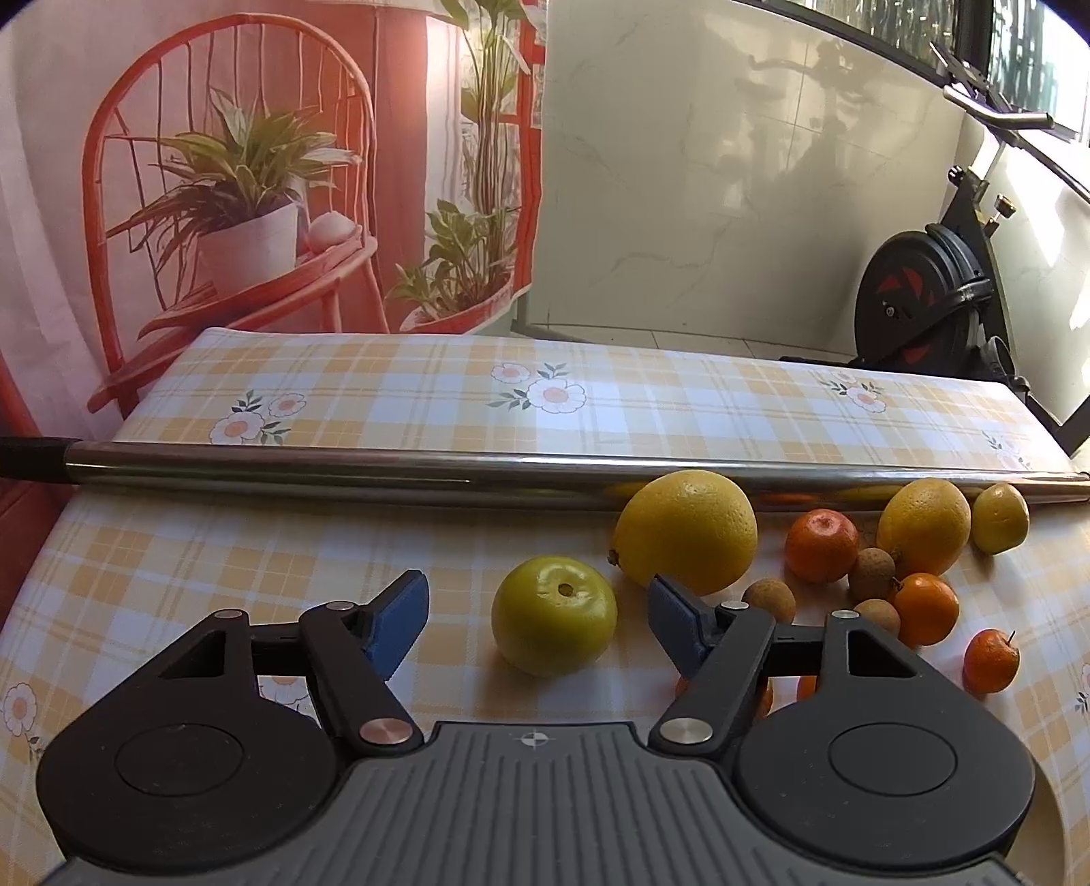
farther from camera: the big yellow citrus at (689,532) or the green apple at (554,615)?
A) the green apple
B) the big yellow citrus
B)
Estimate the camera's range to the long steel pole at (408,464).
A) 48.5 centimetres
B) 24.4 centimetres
B)
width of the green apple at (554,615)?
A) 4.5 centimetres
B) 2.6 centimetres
A)
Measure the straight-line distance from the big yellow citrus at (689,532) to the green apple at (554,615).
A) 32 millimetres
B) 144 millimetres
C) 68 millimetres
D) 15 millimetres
C)
